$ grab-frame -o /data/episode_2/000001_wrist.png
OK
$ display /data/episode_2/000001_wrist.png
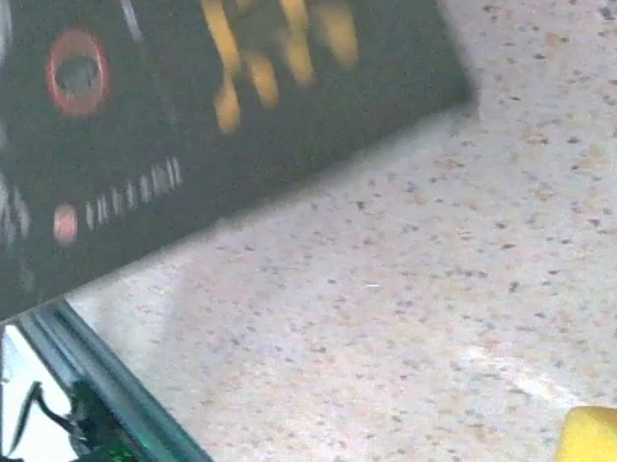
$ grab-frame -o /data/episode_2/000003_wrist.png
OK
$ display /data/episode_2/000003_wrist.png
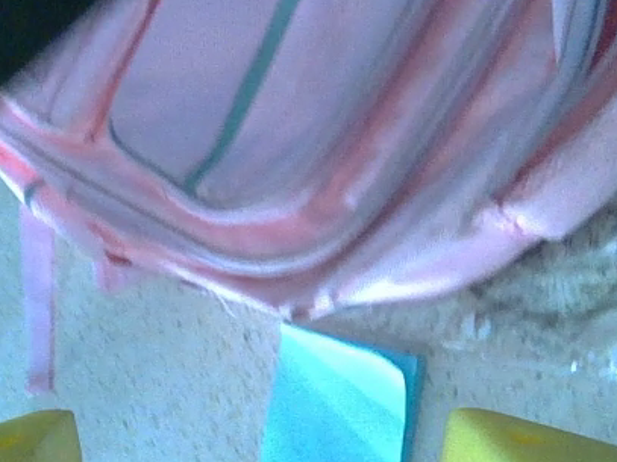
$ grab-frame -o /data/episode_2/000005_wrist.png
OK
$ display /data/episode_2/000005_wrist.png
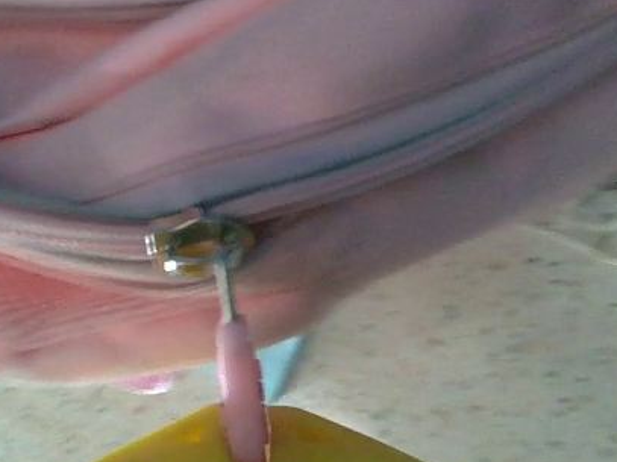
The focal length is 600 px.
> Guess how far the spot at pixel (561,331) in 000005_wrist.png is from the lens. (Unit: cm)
Roughly 17.1 centimetres from the viewpoint.
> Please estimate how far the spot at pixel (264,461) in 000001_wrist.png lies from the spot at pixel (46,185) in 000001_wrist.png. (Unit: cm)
Estimated: 25.1 centimetres.
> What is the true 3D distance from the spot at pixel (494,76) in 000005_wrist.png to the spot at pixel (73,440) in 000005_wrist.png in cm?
It's about 21.6 centimetres.
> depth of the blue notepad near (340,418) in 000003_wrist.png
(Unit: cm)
The camera is 29.8 centimetres from the blue notepad near (340,418) in 000003_wrist.png.
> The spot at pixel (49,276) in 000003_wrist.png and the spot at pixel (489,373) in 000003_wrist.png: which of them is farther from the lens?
Looks like the spot at pixel (49,276) in 000003_wrist.png.
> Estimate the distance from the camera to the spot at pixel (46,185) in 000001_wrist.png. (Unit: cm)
Roughly 12.3 centimetres.
